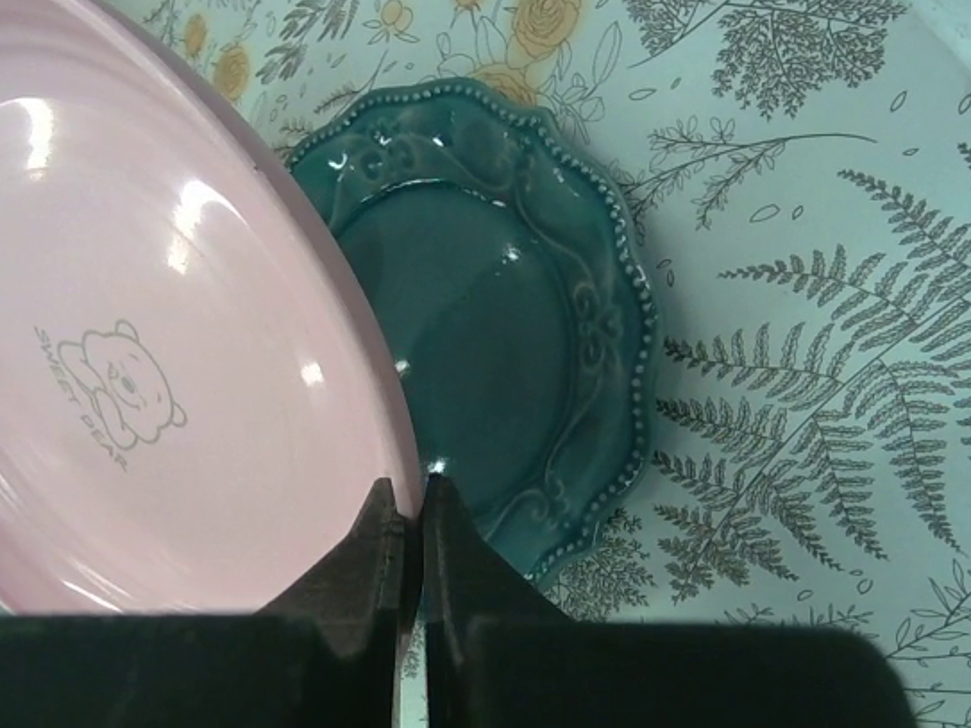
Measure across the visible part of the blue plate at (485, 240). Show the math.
Physical size ≈ 16.9 cm
Edge pixels: (413, 86), (605, 515)
Apparent size = √((605 - 413)² + (515 - 86)²) = 470 px
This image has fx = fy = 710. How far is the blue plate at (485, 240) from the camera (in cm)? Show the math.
Depth = focal length × physical size / apparent size = 710 × 16.9 / 470 = 25.5 cm
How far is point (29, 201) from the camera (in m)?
0.163
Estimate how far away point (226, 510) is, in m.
0.180
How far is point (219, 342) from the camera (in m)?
0.156
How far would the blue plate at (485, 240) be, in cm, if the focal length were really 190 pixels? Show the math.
Depth = focal length × physical size / apparent size = 190 × 16.9 / 470 = 6.8 cm
